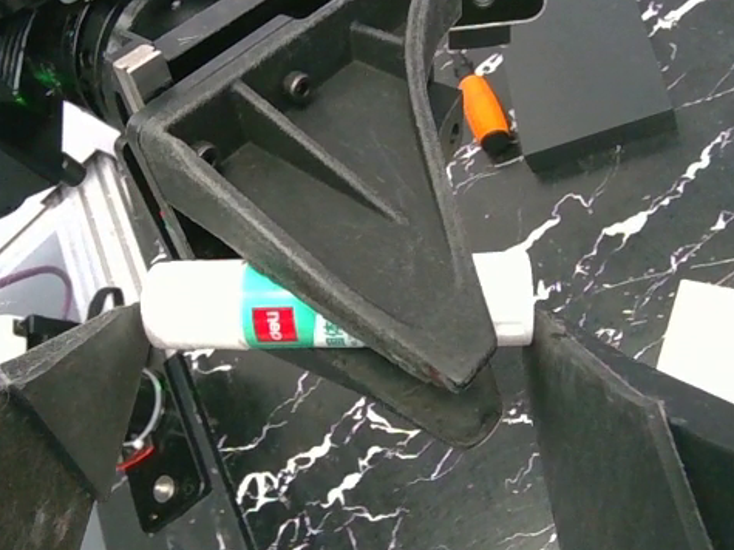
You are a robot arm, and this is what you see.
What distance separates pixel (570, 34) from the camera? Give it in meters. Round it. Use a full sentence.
Along the camera's viewing axis, pixel (570, 34) is 0.47 meters out.
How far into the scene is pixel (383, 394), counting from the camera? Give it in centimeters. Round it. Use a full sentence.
The distance between the lens and pixel (383, 394) is 14 centimeters.
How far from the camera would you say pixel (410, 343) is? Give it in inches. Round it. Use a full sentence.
Seen from the camera, pixel (410, 343) lies at a depth of 5 inches.
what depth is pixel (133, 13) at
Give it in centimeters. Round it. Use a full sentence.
Seen from the camera, pixel (133, 13) lies at a depth of 18 centimeters.
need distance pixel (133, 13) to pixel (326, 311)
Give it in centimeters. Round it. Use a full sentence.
A straight line from pixel (133, 13) to pixel (326, 311) would be 11 centimeters long.
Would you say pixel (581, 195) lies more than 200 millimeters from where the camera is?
Yes.
